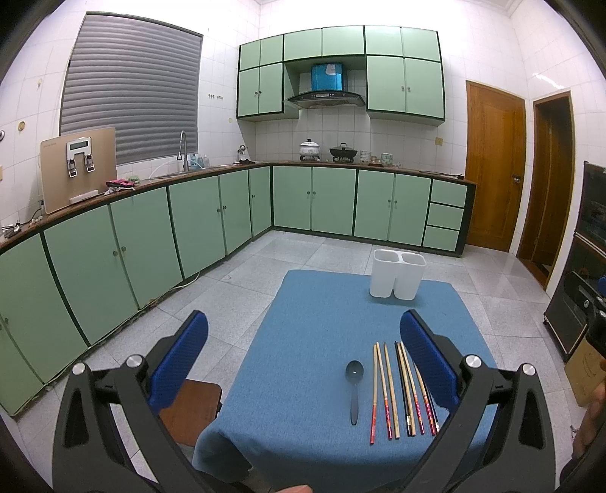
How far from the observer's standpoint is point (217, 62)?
73.10 inches

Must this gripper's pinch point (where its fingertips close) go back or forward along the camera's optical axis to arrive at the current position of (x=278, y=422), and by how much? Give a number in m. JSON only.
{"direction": "forward", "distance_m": 0.181}

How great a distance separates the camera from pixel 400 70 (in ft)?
5.383

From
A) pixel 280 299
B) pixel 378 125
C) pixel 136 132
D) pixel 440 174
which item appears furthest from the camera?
pixel 378 125

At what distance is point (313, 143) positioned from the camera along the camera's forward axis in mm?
2427

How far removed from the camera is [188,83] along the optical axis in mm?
1651

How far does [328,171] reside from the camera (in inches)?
88.76

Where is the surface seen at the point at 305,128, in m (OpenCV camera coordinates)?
(0.018, -1.513, 2.672)

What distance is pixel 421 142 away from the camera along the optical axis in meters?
2.237

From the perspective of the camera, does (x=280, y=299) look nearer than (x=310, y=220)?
Yes

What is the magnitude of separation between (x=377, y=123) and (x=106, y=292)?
2.951 metres

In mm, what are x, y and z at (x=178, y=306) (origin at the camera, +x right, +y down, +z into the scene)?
(-832, 384, 1341)

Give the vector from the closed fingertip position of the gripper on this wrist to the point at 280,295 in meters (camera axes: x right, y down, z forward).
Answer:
(-0.068, 0.101, 0.532)

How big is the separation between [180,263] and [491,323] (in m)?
2.209

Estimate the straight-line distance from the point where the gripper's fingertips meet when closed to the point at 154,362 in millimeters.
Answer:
85

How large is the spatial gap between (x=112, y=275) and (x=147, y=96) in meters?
1.482

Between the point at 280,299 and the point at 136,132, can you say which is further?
the point at 136,132

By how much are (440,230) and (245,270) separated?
1.869m

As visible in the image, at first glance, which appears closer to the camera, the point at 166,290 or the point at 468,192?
the point at 166,290

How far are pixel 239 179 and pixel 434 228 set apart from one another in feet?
6.311

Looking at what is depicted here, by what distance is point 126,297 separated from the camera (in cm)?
107.2

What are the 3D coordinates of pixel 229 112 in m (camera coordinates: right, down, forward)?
(-0.892, -1.621, 2.324)

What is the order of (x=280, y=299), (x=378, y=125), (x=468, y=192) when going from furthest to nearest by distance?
(x=378, y=125) → (x=468, y=192) → (x=280, y=299)

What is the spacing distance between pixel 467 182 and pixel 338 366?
2.171 meters

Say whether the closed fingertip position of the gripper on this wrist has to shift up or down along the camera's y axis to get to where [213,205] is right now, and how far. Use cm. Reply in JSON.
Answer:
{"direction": "up", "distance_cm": 37.1}

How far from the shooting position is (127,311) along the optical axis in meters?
1.079

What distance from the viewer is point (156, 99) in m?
1.402
